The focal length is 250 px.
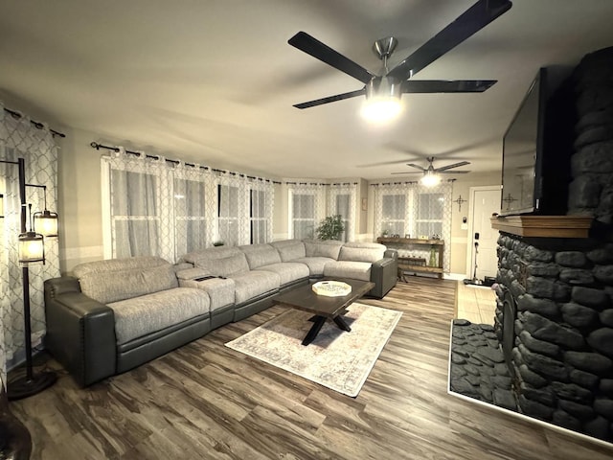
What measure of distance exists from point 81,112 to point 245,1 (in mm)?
2238

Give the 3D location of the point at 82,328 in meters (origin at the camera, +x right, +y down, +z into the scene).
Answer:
(-1.80, 0.79, 2.03)

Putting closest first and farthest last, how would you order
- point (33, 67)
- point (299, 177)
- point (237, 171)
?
1. point (33, 67)
2. point (237, 171)
3. point (299, 177)

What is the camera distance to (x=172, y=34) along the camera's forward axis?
138cm

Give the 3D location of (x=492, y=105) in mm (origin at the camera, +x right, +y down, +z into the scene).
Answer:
(1640, -1092, 2219)

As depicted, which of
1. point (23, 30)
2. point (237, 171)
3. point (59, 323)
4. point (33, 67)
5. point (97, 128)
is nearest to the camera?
point (23, 30)

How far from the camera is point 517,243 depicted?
7.53ft

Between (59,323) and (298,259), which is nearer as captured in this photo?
(59,323)

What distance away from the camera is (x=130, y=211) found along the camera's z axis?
11.1 feet

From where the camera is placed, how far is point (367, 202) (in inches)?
260

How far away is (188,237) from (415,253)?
16.4ft

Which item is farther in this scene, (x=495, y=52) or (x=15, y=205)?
(x=15, y=205)

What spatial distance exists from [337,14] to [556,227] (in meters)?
1.82

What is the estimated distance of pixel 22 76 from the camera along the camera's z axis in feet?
5.86

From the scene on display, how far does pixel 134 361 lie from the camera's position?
2312mm

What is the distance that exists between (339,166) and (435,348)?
132 inches

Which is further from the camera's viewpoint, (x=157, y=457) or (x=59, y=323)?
(x=59, y=323)

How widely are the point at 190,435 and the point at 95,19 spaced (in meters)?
2.47

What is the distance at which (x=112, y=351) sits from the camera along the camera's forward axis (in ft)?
7.09

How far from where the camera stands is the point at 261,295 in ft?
12.3

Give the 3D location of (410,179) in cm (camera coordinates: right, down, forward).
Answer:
(249, -121, 604)

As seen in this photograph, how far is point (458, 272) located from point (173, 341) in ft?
18.9

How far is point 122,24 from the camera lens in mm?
1311
